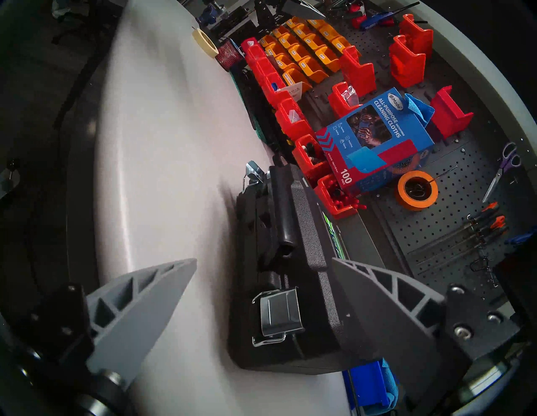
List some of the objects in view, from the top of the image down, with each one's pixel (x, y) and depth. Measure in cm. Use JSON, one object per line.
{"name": "blue screwdriver", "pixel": [370, 22], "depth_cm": 57.6}
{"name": "yellow plastic bin", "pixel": [302, 30], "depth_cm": 78.5}
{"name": "yellow plastic bin", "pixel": [327, 31], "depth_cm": 71.6}
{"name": "red plastic bin", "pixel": [419, 40], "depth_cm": 49.6}
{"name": "yellow plastic bin", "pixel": [288, 40], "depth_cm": 82.3}
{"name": "yellow plastic bin", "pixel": [313, 41], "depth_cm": 75.8}
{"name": "yellow plastic bin", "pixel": [340, 42], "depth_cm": 67.6}
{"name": "beige masking tape roll", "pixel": [205, 43], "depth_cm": 60.5}
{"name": "yellow plastic bin", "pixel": [298, 52], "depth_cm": 78.7}
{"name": "yellow plastic bin", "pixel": [328, 57], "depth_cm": 73.6}
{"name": "yellow plastic bin", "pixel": [309, 65], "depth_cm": 76.6}
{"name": "red plastic bin", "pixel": [407, 67], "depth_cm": 51.8}
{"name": "yellow plastic bin", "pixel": [292, 76], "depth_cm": 79.0}
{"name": "red plastic bin", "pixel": [362, 77], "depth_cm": 59.3}
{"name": "red plastic bin", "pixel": [340, 107], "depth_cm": 57.1}
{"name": "red plastic bin", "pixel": [448, 117], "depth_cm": 46.1}
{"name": "red plastic bin", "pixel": [300, 128], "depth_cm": 62.5}
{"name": "red plastic bin", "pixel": [313, 173], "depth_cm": 56.0}
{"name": "orange tape roll", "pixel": [415, 190], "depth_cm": 55.0}

